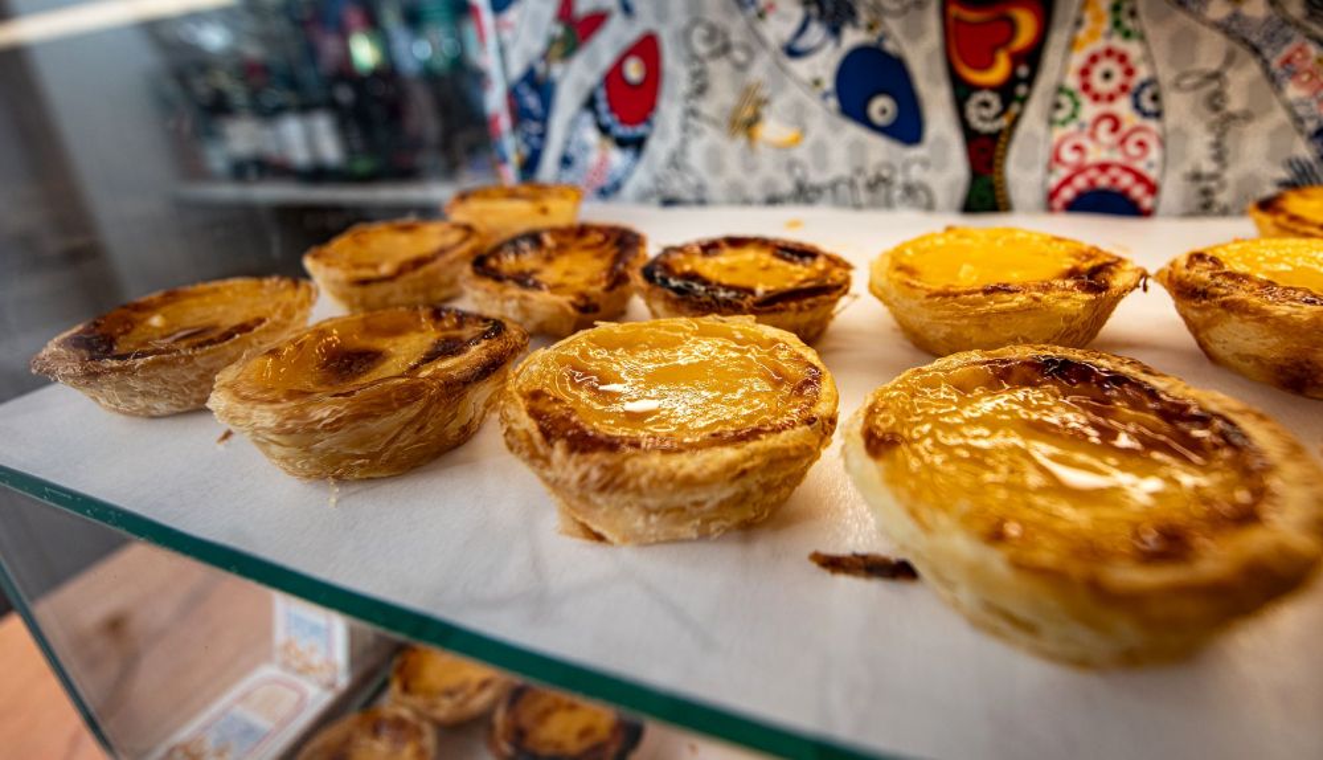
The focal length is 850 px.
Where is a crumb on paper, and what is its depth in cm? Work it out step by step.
Pixel: (865, 566)
Edge pixels: (809, 558), (917, 572)
Size in the image = sqrt((917 - 809)**2 + (572 - 558)**2) = 109 px
Actual size ~ 2.1 cm
Distance = focal length * actual size / size in the image = 850 * 2.1 / 109 = 16.4 cm
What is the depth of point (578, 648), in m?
0.15
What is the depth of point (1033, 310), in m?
0.21
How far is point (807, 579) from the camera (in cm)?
16.1
